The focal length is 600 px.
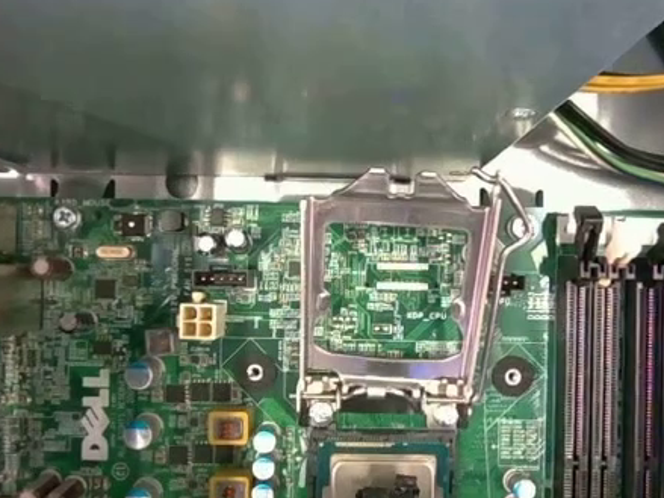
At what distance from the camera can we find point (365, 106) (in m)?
0.109

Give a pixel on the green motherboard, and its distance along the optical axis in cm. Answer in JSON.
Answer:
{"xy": [100, 361], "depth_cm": 17.5}

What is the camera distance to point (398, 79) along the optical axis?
94 millimetres

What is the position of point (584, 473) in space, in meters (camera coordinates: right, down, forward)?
(0.072, 0.064, 0.166)

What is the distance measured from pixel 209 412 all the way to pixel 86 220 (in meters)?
0.066

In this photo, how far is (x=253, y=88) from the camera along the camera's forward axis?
101mm

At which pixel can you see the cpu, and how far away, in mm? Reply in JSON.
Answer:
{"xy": [342, 488], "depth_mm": 165}

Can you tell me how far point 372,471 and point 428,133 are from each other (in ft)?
0.313

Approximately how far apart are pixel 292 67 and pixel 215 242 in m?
0.086

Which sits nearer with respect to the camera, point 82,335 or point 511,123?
point 511,123

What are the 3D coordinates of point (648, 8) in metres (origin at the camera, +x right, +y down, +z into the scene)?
(0.035, -0.027, 0.066)

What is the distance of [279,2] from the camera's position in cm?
6.9

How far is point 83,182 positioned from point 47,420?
7.1 centimetres

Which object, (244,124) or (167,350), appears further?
(167,350)

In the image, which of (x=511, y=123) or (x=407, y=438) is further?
(x=407, y=438)

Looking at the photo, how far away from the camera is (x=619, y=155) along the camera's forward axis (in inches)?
6.63

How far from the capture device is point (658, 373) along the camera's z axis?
16.5cm

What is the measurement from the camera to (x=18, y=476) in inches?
6.85

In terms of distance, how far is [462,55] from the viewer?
8.3 cm
